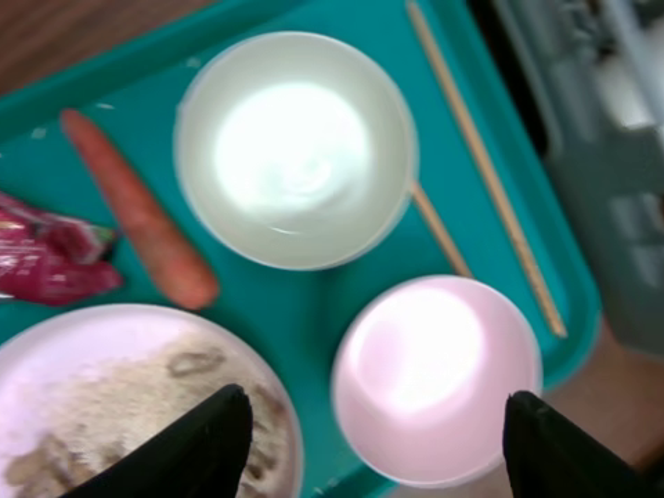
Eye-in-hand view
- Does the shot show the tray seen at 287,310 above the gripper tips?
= yes
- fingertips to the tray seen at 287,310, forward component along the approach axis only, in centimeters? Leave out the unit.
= 16.1
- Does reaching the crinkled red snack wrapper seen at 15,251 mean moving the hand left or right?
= left
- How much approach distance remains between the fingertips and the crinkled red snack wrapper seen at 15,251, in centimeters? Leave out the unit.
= 13.3
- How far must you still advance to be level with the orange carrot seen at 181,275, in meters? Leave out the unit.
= 0.138
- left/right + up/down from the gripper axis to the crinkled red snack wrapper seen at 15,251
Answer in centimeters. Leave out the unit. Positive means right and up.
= (-18.5, -2.8)
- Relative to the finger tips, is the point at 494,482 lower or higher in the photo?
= lower
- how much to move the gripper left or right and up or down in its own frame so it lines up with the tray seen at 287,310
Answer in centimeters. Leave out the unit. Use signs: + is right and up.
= (-5.6, -8.3)
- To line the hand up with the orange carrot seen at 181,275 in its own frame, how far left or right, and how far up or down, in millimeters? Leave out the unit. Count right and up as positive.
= (-105, -45)
